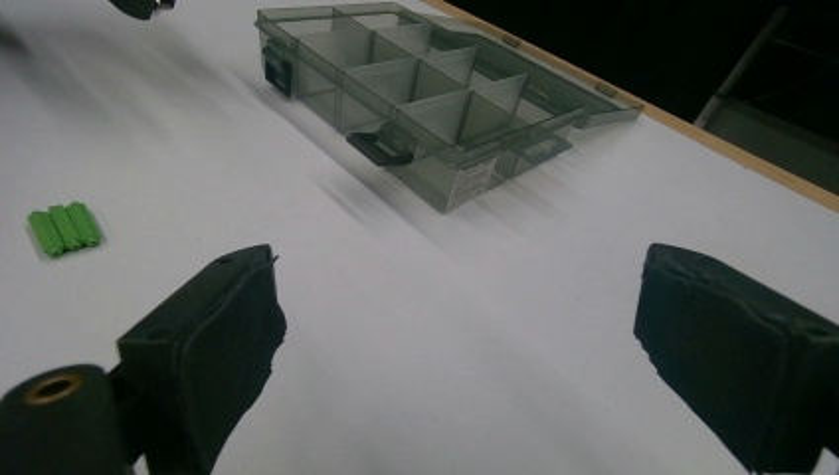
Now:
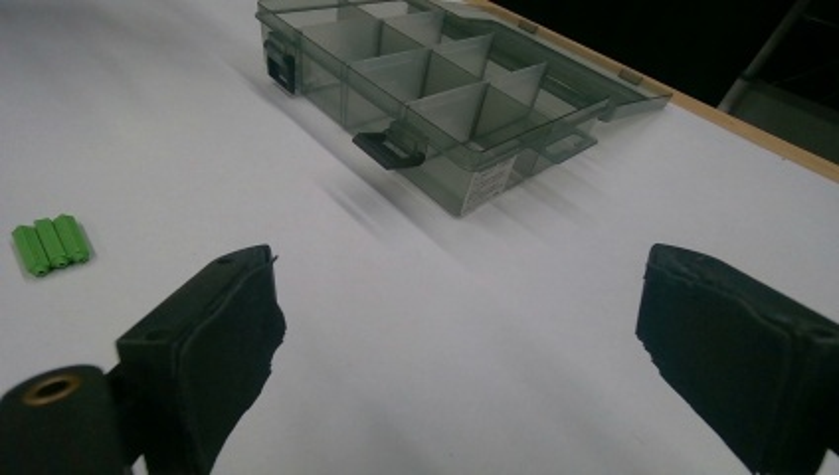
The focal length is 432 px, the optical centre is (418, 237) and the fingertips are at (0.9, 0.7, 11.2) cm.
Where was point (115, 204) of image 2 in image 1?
[123, 194]
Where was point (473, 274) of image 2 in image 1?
[458, 264]
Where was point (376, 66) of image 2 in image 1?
[369, 73]
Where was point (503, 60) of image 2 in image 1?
[486, 70]
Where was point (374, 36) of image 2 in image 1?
[367, 45]
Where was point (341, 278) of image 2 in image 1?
[335, 266]
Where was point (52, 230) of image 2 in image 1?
[65, 216]
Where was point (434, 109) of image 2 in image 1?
[422, 113]
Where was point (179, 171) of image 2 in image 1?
[182, 166]
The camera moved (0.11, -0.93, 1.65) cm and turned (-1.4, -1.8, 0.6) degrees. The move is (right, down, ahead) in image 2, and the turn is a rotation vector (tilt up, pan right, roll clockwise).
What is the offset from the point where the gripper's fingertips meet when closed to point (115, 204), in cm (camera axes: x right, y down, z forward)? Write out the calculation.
Same point in image 1: (123, 194)
Lens distortion: small
With the camera's turn undone = (123, 194) rotated by (1.4, 1.8, -0.6) degrees = (141, 187)
Parallax in x = 141 - 115 = 26 px
Pixels from centre = 141 - 418 = -277 px
Depth = (focal length * move right - pixels from centre * move ahead) / parallax = (432 * 0.11 - (-277) * 1.65) / 26 = (47.52 - (-457.05)) / 26 = 504.57 / 26 = 19.4 cm
Right of the camera ≈ -13.8 cm
Down from the camera ≈ -1.5 cm
Offset = (right, down, depth) - fingertips = (-13.8, -1.5, 19.4) - (0.9, 0.7, 11.2) = (-14.7, -2.2, 8.2) cm
Would closing now pinch that exact spot? no
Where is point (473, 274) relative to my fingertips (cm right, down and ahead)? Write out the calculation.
Same point in image 1: (458, 264)
Lens distortion: small
With the camera's turn undone = (458, 264) rotated by (1.4, 1.8, -0.6) degrees = (472, 253)
Parallax in y = 253 - 274 = -21 px
Pixels from centre = 253 - 237 = 16 px
Depth = (focal length * move down - pixels from centre * move ahead) / parallax = (432 * (-0.93) - 16 * 1.65) / (-21) = (-401.76 - 26.4) / (-21) = -428.16 / (-21) = 20.4 cm
Right of the camera = (x - centre x) * depth / focal length = (473 - 418) * 20.4 / 432 = 2.6 cm
Down from the camera = (y - centre y) * depth / focal length = (274 - 237) * 20.4 / 432 = 1.7 cm
Offset = (right, down, depth) - fingertips = (2.6, 1.7, 20.4) - (0.9, 0.7, 11.2) = (1.7, 1.0, 9.2) cm
Would closing now pinch that exact spot? no
